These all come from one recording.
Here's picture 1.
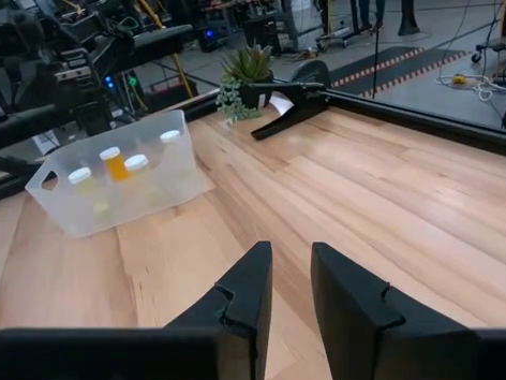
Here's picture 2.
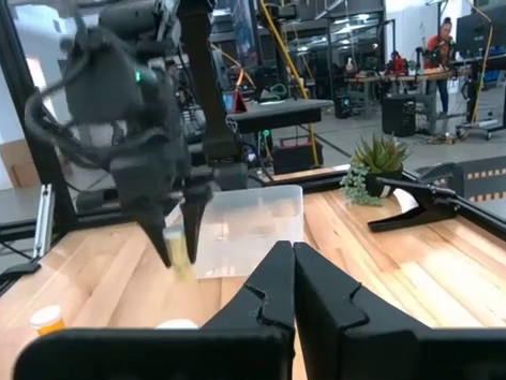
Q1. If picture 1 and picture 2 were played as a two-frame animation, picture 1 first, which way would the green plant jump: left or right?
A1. right

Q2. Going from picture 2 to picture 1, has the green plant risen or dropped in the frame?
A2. risen

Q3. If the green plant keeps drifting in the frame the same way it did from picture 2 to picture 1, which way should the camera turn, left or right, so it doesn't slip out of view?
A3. left

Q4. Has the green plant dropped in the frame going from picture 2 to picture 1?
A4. no

